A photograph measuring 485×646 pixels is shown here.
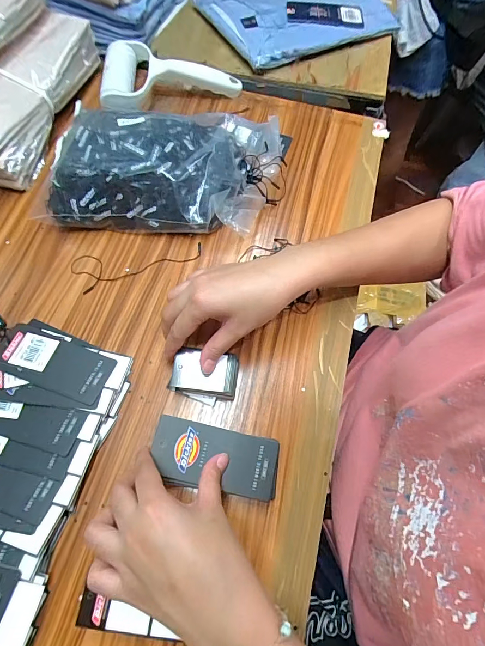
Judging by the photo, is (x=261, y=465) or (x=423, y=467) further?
(x=261, y=465)

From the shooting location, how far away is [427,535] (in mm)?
216

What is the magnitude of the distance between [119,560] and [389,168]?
4.495 feet

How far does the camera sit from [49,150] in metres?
0.45

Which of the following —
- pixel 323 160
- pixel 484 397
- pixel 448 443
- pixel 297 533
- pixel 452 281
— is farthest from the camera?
pixel 323 160

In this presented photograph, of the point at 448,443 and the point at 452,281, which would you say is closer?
the point at 448,443

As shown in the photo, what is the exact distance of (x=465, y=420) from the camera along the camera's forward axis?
0.720 ft

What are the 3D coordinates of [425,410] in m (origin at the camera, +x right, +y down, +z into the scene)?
(0.126, 0.061, 0.238)

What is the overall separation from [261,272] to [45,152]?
35.4 cm

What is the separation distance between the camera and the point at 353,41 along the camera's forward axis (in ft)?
1.78

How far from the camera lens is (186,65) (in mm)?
464

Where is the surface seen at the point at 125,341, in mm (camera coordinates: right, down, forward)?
(-122, 19, 361)

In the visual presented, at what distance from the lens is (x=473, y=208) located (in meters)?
0.31

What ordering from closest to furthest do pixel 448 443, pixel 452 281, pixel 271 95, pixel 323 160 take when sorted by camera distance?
pixel 448 443
pixel 452 281
pixel 323 160
pixel 271 95

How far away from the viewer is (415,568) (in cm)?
21.2

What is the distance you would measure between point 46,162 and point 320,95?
39.5 centimetres

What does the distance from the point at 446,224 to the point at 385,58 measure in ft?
1.30

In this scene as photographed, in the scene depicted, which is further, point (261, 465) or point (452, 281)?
point (452, 281)

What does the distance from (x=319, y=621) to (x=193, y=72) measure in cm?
67.6

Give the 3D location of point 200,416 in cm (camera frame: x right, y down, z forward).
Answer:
(-4.0, 8.9, 33.1)

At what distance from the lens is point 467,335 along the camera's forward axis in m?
0.23

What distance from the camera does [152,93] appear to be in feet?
1.65

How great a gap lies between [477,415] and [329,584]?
10.49 inches
